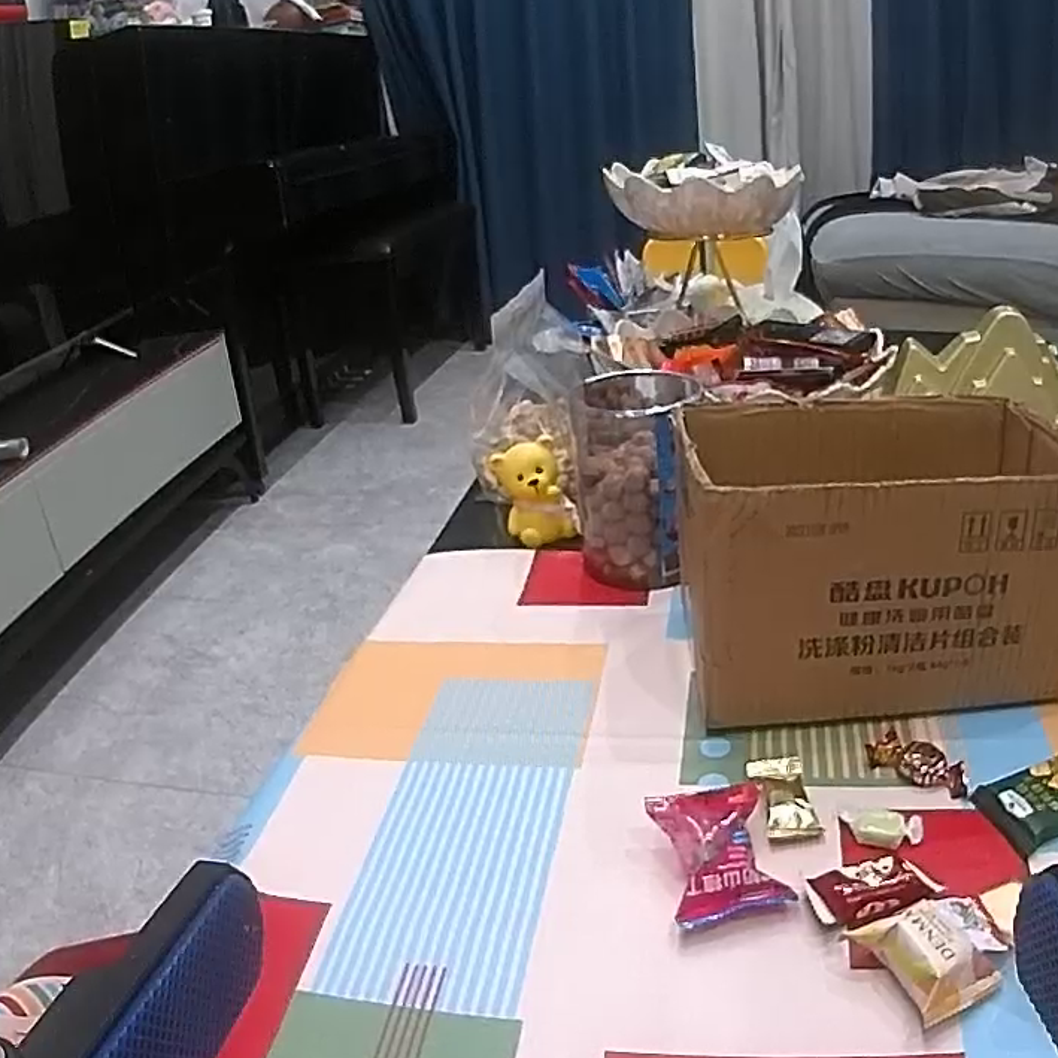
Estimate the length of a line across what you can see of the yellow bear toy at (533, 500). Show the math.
True size: about 8.5 cm
Edges: (515, 443), (548, 543)
Size in pixels = sqrt((548 - 515)^2 + (543 - 443)^2) = 105 px
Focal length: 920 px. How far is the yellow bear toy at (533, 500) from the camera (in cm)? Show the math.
Distance = focal length * true size / size in pixels = 920 * 8.5 / 105 = 74.5 cm
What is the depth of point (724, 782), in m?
0.49
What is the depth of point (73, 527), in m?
1.31
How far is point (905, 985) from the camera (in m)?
0.36
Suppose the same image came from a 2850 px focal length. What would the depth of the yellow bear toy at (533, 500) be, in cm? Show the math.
Distance = focal length * true size / size in pixels = 2850 * 8.5 / 105 = 230.7 cm
